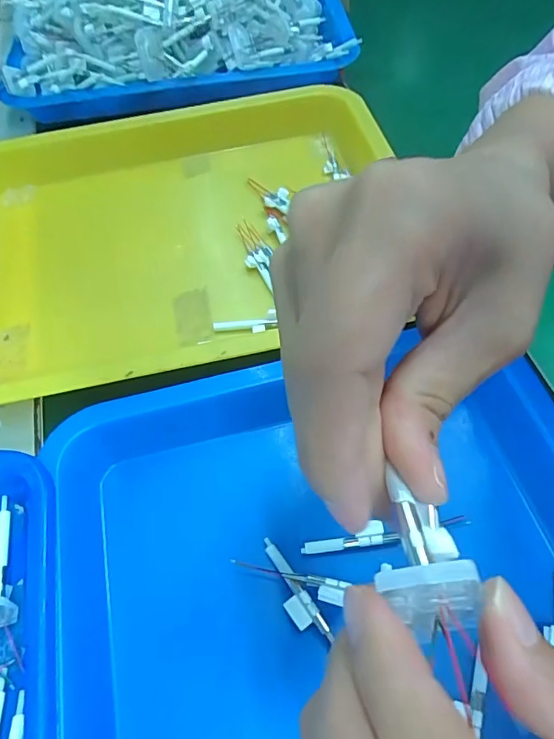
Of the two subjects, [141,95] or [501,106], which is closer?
[501,106]

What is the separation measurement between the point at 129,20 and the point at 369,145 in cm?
23.4

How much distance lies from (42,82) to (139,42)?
96mm

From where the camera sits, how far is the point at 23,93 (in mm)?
462

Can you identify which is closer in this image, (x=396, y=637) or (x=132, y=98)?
(x=396, y=637)

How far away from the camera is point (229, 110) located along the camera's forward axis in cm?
43.5

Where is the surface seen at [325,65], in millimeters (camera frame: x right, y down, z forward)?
(43, -267, 468)

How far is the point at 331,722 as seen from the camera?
0.088 meters

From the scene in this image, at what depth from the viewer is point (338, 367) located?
9.8 centimetres

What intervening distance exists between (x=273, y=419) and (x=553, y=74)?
0.228m

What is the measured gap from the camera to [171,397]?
27.1cm

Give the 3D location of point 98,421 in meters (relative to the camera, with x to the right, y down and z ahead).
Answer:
(-0.095, 0.028, 0.263)

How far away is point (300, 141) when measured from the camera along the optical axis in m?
0.452

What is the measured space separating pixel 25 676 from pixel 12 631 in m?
0.023

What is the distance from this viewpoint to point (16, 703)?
0.652 ft

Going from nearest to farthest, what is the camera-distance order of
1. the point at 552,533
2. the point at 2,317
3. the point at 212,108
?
the point at 552,533
the point at 2,317
the point at 212,108

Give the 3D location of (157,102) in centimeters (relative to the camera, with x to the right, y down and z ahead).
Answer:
(-10.9, -24.0, 47.5)

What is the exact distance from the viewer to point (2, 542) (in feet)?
0.775

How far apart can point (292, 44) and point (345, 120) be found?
9.9 cm

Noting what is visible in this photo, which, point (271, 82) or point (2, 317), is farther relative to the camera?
point (271, 82)

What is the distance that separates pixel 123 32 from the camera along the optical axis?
0.462 metres

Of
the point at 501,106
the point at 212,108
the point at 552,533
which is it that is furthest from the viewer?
the point at 212,108

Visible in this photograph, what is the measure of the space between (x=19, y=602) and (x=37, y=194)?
12.93 inches
